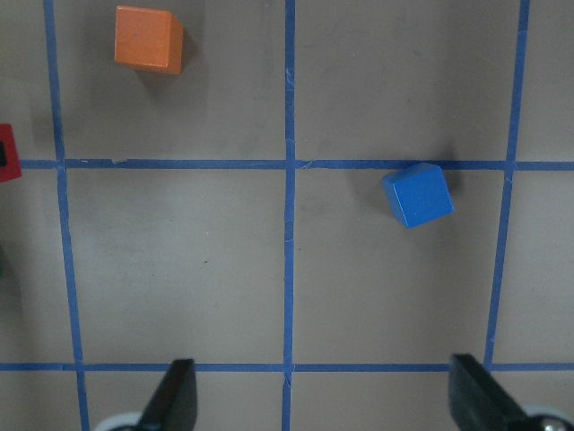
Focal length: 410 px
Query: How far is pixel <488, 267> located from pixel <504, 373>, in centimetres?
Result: 13.8 centimetres
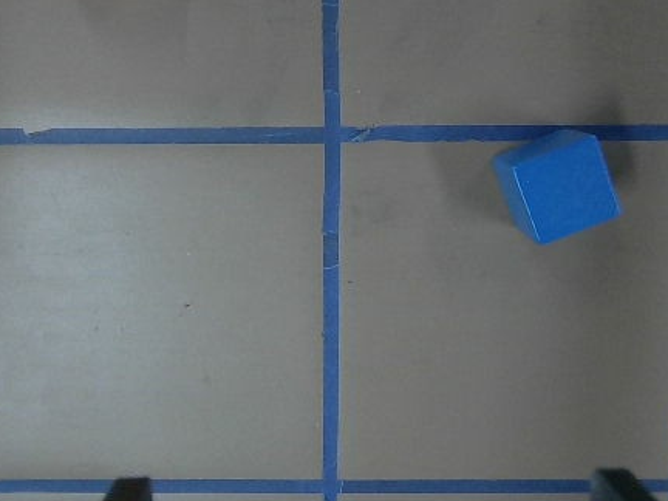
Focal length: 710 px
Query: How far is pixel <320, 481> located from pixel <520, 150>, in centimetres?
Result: 25.8 centimetres
